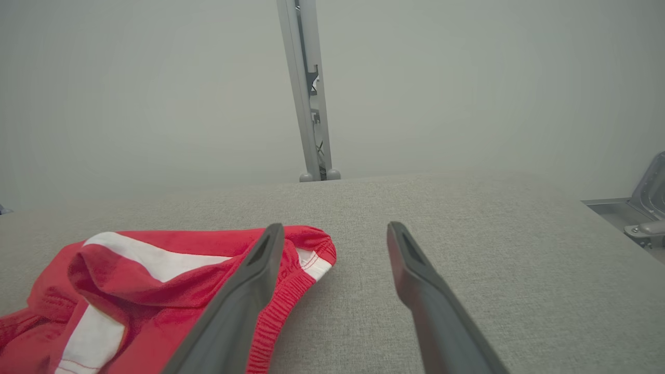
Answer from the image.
* **depth offset the spot at pixel (x=303, y=143) relative to the spot at pixel (x=430, y=194) (cm):** 32.9
* **range to the spot at pixel (x=275, y=172) (cm):** 72.8
* **direct distance the spot at pixel (x=430, y=194)–the spot at pixel (x=260, y=70) (cm):** 48.0
